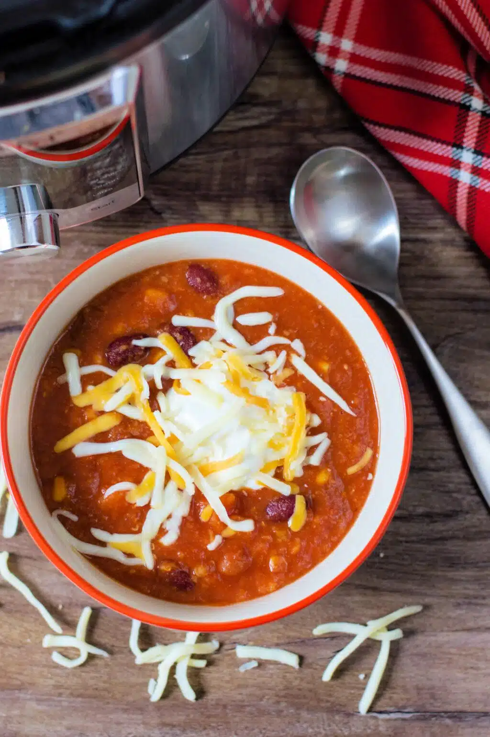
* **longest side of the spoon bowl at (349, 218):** 6.2 centimetres
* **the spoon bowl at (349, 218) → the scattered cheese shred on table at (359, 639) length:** 15.6 centimetres
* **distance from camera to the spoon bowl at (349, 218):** 40.9 centimetres
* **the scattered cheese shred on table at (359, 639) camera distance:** 39.7 centimetres
